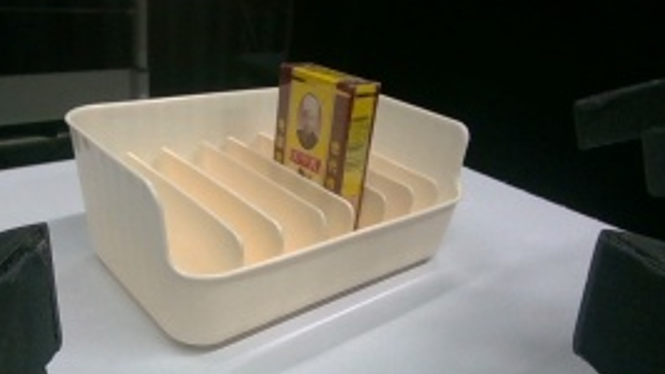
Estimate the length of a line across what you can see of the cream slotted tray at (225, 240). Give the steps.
Physical size ≈ 24.2 cm
Edges: (91, 231), (458, 195)
Apparent size = sqrt((458 - 91)^2 + (231 - 195)^2) = 369 px
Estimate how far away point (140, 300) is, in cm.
29.5
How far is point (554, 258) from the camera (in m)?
0.408
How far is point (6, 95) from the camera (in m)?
1.679
